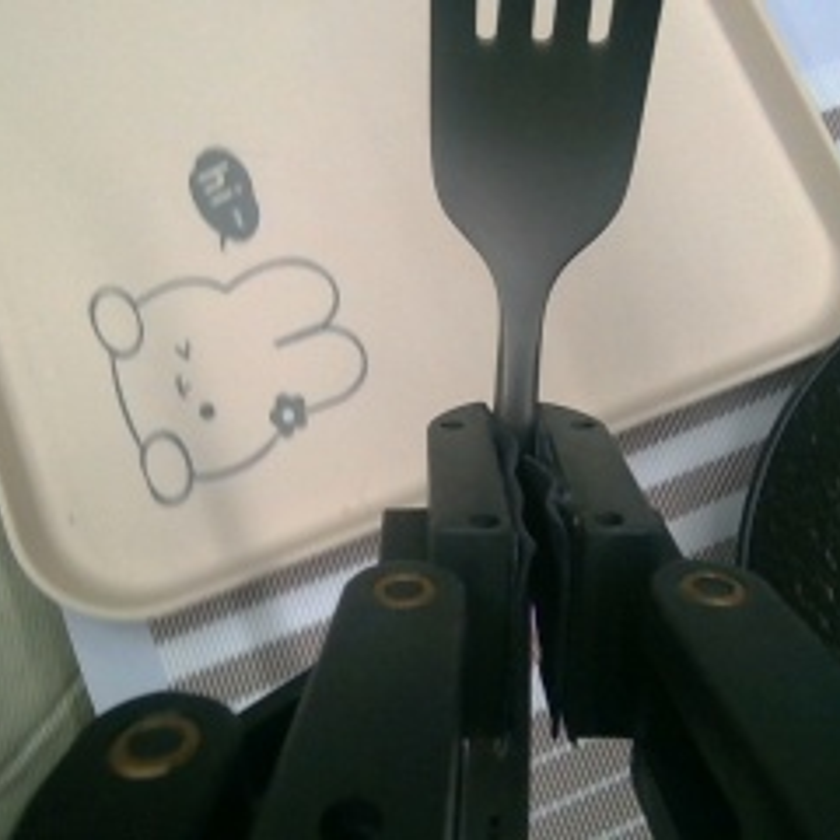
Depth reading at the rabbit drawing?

225 mm

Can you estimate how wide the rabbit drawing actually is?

68 mm

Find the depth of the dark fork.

94 mm

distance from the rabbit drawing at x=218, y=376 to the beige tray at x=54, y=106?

103 mm

